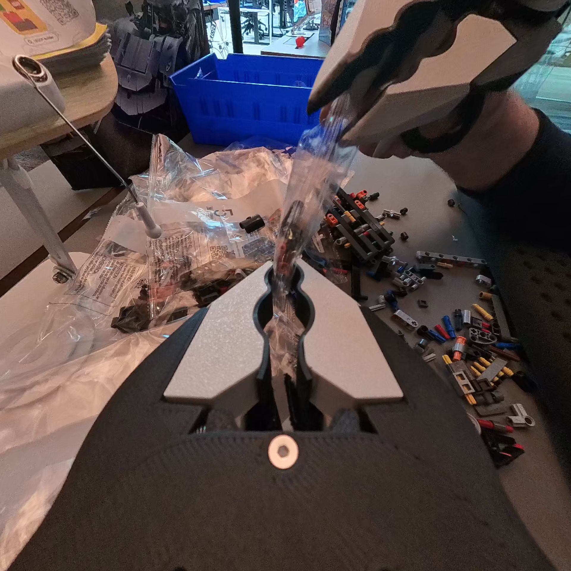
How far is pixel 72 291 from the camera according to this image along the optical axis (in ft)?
0.69

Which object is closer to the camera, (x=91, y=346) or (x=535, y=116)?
(x=91, y=346)

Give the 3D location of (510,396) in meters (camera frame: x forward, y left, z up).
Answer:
(0.198, -0.186, -0.092)

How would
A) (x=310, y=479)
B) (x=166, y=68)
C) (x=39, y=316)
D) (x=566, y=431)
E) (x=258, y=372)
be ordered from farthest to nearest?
(x=166, y=68) → (x=39, y=316) → (x=566, y=431) → (x=258, y=372) → (x=310, y=479)

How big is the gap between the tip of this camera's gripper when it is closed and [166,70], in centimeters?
47.8

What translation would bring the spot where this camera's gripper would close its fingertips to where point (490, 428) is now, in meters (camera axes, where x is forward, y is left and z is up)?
(0.028, -0.153, -0.122)

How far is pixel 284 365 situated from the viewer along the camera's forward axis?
204mm

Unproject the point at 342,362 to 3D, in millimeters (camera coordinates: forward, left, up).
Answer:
(73, -17, -23)

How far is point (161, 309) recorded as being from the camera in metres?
0.21

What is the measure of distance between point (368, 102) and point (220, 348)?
0.394ft

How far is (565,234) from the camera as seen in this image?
10.59 inches

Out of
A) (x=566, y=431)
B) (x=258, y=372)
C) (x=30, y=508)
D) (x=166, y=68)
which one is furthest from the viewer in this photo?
(x=166, y=68)

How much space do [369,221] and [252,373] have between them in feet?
0.89

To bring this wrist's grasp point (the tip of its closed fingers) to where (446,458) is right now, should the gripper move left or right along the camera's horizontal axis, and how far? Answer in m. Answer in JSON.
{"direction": "right", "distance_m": 0.035}

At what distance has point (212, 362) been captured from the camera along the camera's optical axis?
0.07 m

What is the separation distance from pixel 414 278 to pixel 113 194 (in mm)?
433

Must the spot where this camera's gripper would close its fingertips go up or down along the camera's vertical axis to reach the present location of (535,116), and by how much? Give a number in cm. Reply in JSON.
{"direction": "up", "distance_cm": 14.7}

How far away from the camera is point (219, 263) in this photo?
0.730 feet

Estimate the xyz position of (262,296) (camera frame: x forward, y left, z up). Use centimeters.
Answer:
(10.0, 1.0, -0.5)

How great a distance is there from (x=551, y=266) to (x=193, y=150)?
0.55 meters

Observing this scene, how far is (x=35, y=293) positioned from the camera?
0.799ft

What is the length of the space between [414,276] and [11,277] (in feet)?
1.45

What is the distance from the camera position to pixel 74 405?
18.2 cm

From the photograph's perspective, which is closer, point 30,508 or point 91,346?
point 30,508

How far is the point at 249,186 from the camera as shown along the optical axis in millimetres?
298

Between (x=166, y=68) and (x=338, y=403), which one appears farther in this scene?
(x=166, y=68)

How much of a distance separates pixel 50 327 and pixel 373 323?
9.64 inches
